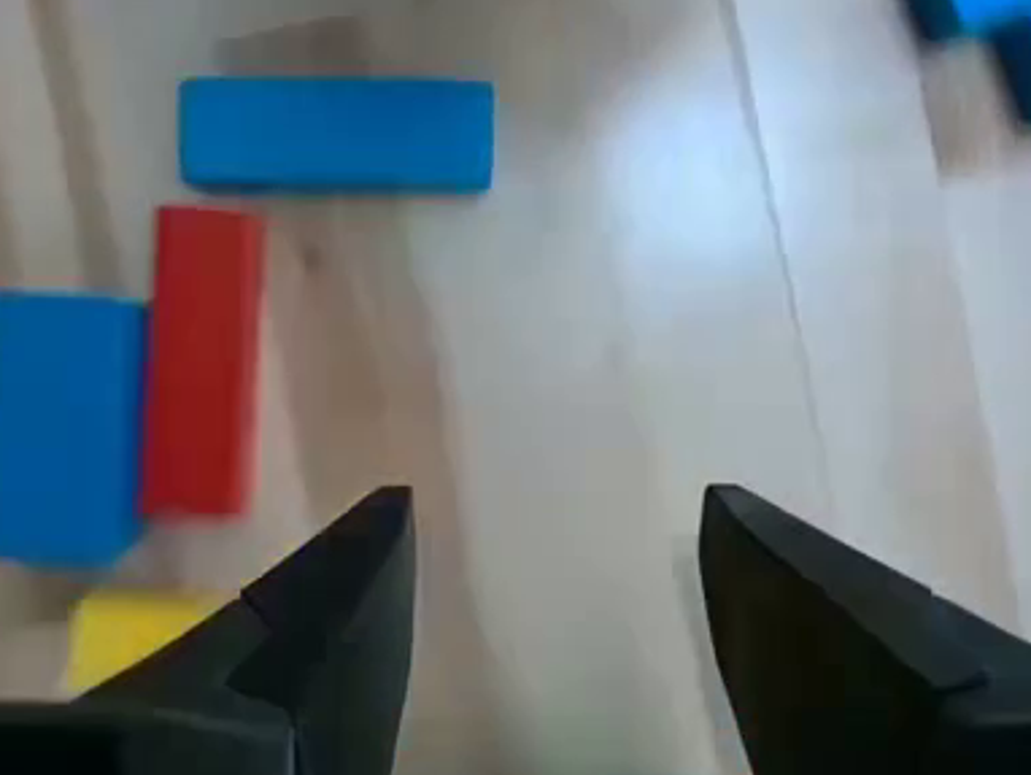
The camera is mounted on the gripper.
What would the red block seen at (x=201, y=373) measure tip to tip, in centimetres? 7.1 cm.
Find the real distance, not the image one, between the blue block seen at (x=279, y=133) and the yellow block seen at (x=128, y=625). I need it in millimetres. 122 mm.
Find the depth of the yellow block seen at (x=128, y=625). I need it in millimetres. 210 mm.
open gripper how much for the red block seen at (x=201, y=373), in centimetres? 2.4 cm.
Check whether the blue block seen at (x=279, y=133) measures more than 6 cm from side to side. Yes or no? No.
